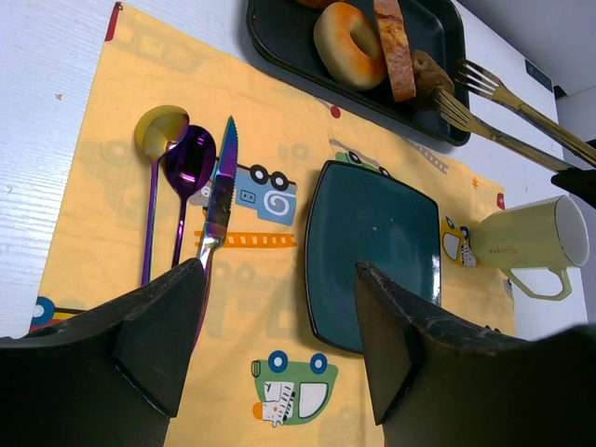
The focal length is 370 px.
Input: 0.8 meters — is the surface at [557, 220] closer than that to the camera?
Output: yes
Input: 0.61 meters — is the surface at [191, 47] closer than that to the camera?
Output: yes
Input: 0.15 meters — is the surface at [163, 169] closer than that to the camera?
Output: no
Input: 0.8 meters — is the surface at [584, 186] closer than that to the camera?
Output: yes
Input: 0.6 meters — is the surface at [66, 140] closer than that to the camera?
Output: yes
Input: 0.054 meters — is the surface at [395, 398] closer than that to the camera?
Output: no
